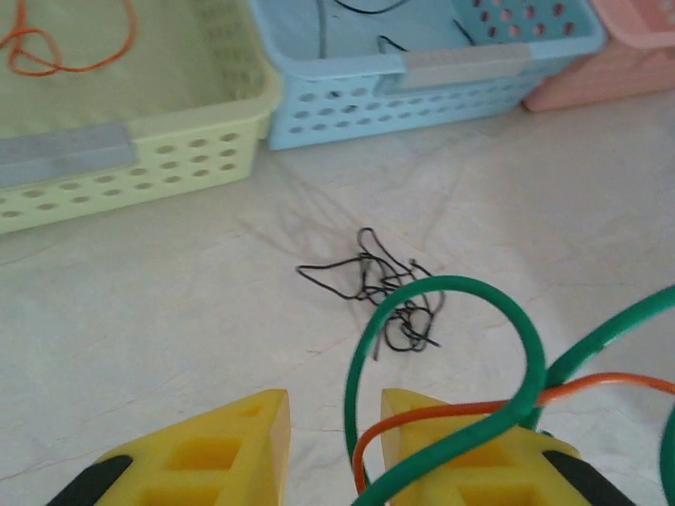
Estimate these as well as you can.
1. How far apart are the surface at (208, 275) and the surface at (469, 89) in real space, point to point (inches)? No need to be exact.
8 in
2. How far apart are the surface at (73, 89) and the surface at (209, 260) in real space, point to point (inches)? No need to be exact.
5 in
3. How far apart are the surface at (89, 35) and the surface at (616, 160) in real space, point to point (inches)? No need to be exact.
15 in
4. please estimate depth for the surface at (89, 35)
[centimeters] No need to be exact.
25 cm
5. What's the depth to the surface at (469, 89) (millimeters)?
252 mm
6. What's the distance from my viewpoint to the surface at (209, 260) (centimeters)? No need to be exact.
23 cm
